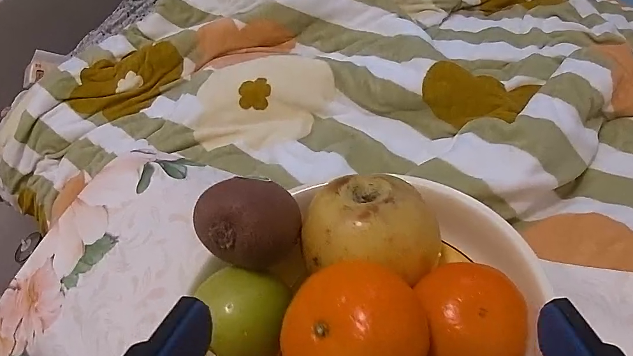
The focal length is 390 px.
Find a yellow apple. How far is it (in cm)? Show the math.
Position in the image: (371, 226)
Opposite edges: (302, 218), (440, 235)
Size in pixels = √((440 − 302)² + (235 − 218)²) = 139 px
Real size ≈ 6.8 cm
Depth = focal length × real size / size in pixels = 390 × 6.8 / 139 = 19.1 cm
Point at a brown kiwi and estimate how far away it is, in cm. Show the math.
Position in the image: (248, 224)
Opposite edges: (240, 268), (254, 179)
Size in pixels = √((254 − 240)² + (268 − 179)²) = 90 px
Real size ≈ 4.2 cm
Depth = focal length × real size / size in pixels = 390 × 4.2 / 90 = 18.2 cm
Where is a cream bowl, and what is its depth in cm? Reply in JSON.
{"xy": [530, 279], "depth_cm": 18.0}
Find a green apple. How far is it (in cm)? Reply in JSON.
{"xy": [244, 318], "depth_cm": 16.7}
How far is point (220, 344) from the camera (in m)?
0.167
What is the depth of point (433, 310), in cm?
16.0
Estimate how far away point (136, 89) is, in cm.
81.1
